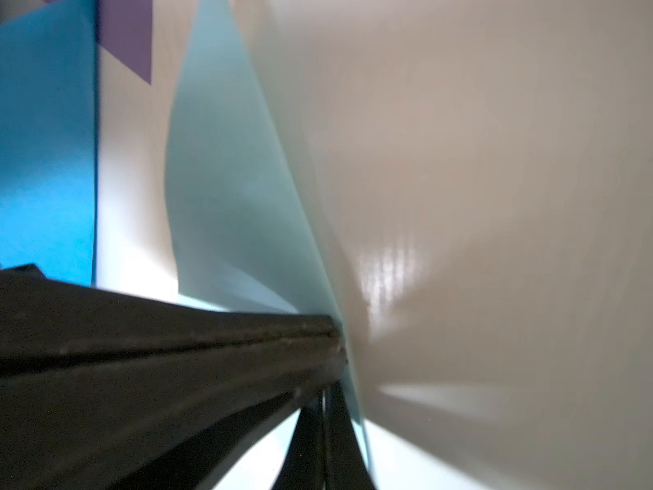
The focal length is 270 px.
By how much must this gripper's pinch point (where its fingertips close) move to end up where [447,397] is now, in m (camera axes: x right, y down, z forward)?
(0.033, -0.014, -0.025)

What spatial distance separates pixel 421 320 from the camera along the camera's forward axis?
0.067 m

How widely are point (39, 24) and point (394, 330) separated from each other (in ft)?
0.500

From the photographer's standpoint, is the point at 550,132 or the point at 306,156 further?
the point at 306,156

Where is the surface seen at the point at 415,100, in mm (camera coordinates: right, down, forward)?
(16, -25, 51)

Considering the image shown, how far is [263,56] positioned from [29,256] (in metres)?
0.203

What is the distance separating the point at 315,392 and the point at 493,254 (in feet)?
0.171

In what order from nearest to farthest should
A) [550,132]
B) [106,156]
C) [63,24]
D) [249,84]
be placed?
1. [550,132]
2. [249,84]
3. [63,24]
4. [106,156]

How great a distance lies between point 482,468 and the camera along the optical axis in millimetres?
74

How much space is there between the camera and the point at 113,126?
0.336 ft

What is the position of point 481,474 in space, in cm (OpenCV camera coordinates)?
(4.1, 5.7, 7.5)

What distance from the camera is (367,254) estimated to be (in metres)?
0.067

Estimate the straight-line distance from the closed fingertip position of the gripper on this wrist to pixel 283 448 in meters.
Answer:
0.055

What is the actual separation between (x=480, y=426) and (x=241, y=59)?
3.99 inches

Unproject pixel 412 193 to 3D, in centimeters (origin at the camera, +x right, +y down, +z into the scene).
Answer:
(1.8, -1.0, 5.7)

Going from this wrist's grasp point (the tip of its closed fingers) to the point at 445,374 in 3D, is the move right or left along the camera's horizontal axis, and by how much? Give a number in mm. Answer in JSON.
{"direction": "right", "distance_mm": 32}

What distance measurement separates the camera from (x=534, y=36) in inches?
1.64

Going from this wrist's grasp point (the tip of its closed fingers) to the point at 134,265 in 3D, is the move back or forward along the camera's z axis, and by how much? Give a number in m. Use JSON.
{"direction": "forward", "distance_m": 0.041}

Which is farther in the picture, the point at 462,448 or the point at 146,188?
the point at 146,188

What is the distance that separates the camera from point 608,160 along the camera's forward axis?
0.043 metres

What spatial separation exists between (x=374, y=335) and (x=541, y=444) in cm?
4.2

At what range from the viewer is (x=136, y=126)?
3.72 inches

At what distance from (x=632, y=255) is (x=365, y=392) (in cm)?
6.5

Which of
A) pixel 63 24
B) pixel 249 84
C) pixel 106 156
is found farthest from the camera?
pixel 106 156

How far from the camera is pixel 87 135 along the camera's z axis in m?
0.112

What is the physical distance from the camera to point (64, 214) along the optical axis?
0.143 metres
